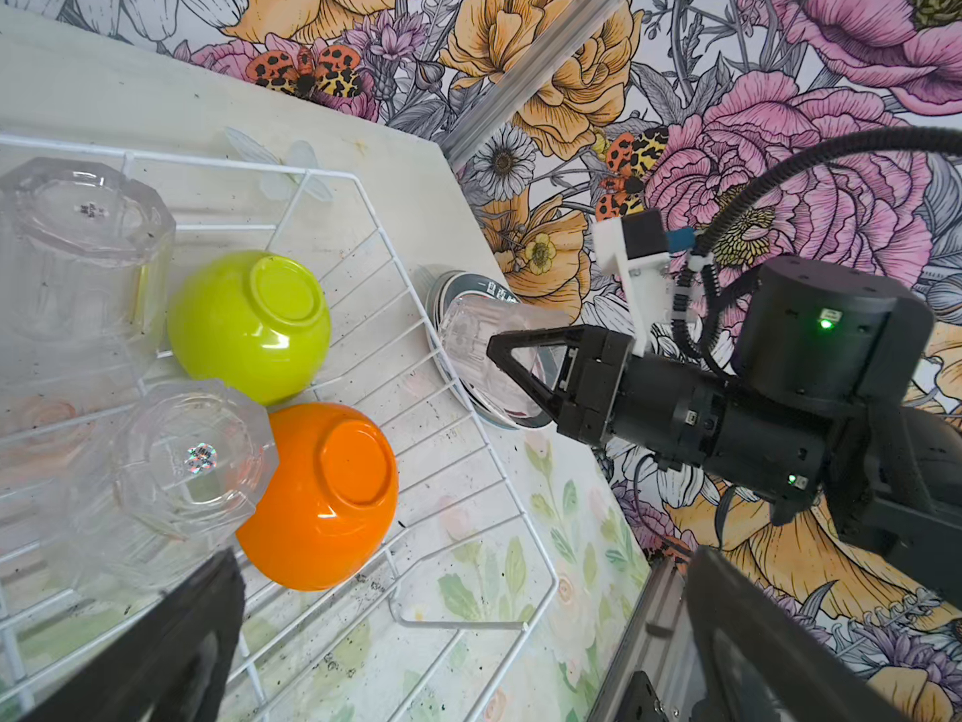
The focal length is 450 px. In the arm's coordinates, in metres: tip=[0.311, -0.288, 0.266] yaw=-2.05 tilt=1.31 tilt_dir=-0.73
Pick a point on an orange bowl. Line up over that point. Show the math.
Orange bowl: pixel (315, 529)
Spot straight below the gripper: (125, 698)
Offset right in the picture ≈ 0.049 m
Offset up in the picture ≈ 0.071 m
Picture right, in the arm's axes = (cos(yaw), sin(yaw)) = (cos(-2.05), sin(-2.05)) = (-0.461, -0.887)
Picture up, in the arm's axes = (-sin(yaw), cos(yaw)) = (0.887, -0.461)
Move = offset right × picture right + offset up × picture up = 0.049 × (-0.461, -0.887) + 0.071 × (0.887, -0.461) = (0.040, -0.076) m
Goal = tip + move = (0.311, -0.288) + (0.040, -0.076) = (0.351, -0.364) m
Length of the move = √(0.040² + (-0.076)²) = 0.086 m
Lined up before moving (within 0.02 m)? 0.086 ≥ 0.02, so no
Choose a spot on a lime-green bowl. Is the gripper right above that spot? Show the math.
Lime-green bowl: pixel (248, 320)
Spot straight below the gripper: (125, 698)
Offset right in the picture ≈ -0.027 m (measured parallel to the ground, though from here the point appears right of the landing spot)
Offset up in the picture ≈ 0.170 m
Picture right, in the arm's axes = (cos(yaw), sin(yaw)) = (cos(-2.05), sin(-2.05)) = (-0.461, -0.887)
Picture up, in the arm's axes = (-sin(yaw), cos(yaw)) = (0.887, -0.461)
Move = offset right × picture right + offset up × picture up = -0.027 × (-0.461, -0.887) + 0.170 × (0.887, -0.461) = (0.163, -0.054) m
Goal = tip + move = (0.311, -0.288) + (0.163, -0.054) = (0.474, -0.342) m
Length of the move = √(0.163² + (-0.054)²) = 0.172 m
Lined up (within 0.02 m)? 0.172 ≥ 0.02, so no
